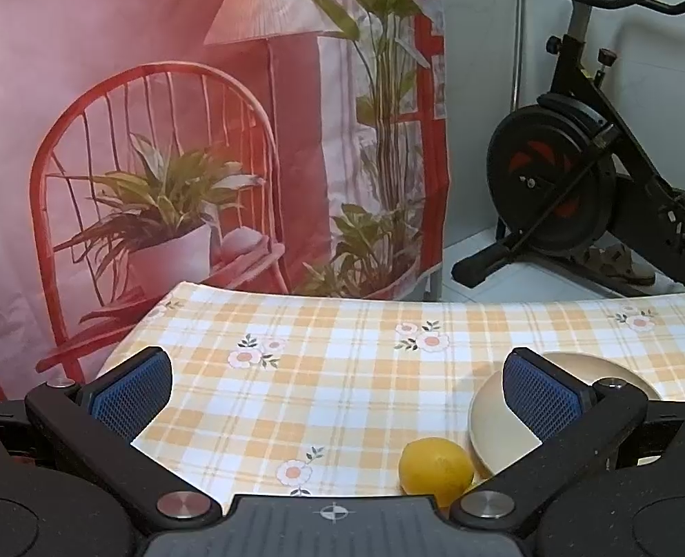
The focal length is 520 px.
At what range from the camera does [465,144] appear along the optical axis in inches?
65.23

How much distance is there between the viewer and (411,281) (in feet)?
4.056

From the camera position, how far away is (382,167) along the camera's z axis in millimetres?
1034

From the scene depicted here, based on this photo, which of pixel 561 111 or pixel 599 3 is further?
pixel 561 111

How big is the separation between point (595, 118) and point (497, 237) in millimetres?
648

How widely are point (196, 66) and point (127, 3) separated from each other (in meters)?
0.141

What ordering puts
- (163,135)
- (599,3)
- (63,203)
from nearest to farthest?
(63,203) → (163,135) → (599,3)

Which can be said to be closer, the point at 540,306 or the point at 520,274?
the point at 540,306

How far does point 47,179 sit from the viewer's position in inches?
21.98

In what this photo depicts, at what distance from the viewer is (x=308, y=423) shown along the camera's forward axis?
19.28 inches

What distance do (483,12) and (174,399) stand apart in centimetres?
153.6

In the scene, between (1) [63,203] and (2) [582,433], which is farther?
(1) [63,203]

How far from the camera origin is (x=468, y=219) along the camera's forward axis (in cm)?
179.9

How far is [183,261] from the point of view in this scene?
2.478 feet

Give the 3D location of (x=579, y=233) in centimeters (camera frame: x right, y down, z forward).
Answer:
(71.9, -12.4, 144.6)

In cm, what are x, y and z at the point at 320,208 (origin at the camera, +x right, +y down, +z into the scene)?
(-4.1, -12.8, 95.0)

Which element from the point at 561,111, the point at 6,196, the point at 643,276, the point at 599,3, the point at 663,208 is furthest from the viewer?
the point at 643,276

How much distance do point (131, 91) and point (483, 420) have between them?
0.570 metres

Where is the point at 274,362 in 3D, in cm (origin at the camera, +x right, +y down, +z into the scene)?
(-7.5, 9.5, 57.2)

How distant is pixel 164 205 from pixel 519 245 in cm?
124.1

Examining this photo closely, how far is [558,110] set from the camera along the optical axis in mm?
1335

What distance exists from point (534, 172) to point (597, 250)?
0.345 m

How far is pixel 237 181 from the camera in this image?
787 millimetres
